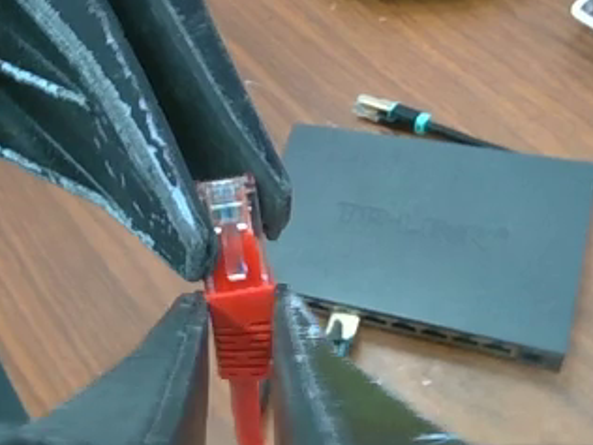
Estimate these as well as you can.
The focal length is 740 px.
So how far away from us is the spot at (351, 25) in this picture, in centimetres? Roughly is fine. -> Approx. 48 centimetres
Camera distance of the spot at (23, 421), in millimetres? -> Approx. 390 millimetres
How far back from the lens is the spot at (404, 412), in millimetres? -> Approx. 87 millimetres
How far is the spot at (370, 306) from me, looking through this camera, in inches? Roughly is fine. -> Approx. 14 inches
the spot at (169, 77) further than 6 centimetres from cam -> Yes
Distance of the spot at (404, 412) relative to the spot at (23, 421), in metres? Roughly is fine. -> Approx. 0.35 metres
